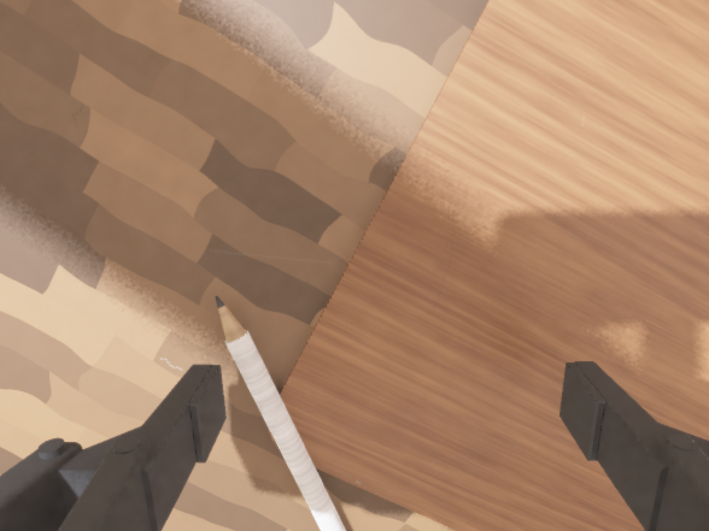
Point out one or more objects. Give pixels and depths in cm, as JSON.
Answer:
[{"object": "pen", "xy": [282, 429], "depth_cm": 15.1}]

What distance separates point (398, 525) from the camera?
168 millimetres

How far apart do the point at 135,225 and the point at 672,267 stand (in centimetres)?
15.6

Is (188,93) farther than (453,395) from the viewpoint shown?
No

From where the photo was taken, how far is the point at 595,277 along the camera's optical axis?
13.9 centimetres

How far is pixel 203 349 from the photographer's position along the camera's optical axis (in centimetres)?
15.2

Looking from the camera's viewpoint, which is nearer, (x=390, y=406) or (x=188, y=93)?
(x=188, y=93)

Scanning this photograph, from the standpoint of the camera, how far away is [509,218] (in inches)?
5.33

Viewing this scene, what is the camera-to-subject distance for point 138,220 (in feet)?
0.464

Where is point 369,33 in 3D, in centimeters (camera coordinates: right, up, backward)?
(0.4, 6.1, -12.5)

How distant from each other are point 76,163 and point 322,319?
0.271 ft

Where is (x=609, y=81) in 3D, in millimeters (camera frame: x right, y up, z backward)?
(67, 48, -124)

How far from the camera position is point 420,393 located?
151mm

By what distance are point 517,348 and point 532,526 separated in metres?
0.067

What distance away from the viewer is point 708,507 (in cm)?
8.0

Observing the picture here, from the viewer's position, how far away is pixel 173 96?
0.132 meters

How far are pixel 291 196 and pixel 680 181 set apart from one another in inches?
4.25
